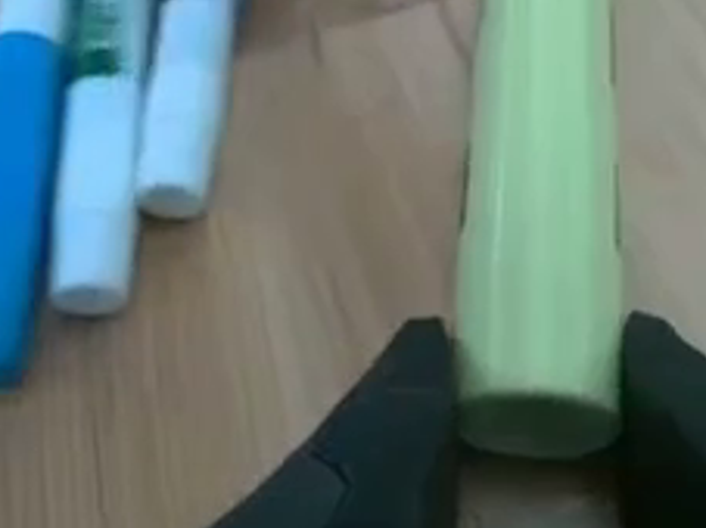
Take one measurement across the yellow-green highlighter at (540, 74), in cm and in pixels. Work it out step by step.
True size ≈ 1.6 cm
Edge pixels: (477, 74), (611, 74)
Size in pixels = 611 - 477 = 134 px
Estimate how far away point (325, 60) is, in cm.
14.0
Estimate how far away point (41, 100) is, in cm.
12.8
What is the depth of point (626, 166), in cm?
12.7
